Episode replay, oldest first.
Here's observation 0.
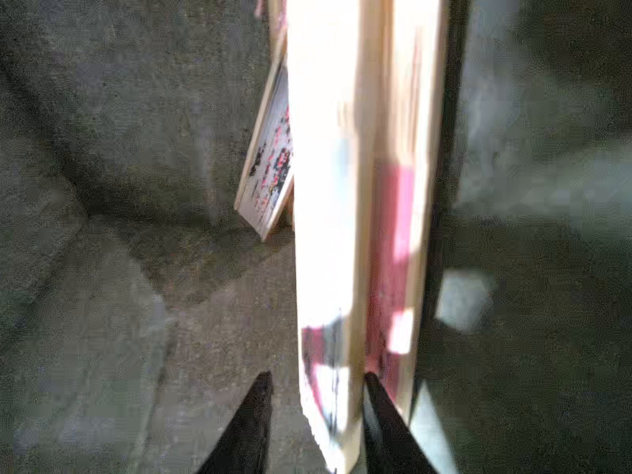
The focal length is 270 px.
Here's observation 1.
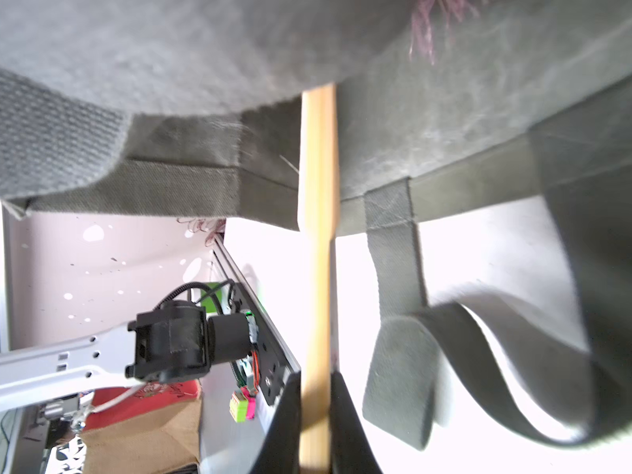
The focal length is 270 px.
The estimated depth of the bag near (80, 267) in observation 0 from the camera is 151 millimeters.
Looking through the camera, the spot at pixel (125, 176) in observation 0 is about 174 millimeters away.
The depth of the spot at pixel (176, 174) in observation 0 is 179 millimeters.
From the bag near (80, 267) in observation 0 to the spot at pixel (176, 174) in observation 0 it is 74 millimeters.
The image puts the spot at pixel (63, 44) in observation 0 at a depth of 132 millimeters.
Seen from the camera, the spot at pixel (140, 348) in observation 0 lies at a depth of 121 millimeters.
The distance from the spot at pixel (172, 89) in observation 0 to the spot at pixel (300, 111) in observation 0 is 112 millimeters.
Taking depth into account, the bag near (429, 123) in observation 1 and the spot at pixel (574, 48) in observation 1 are 69 millimeters apart.
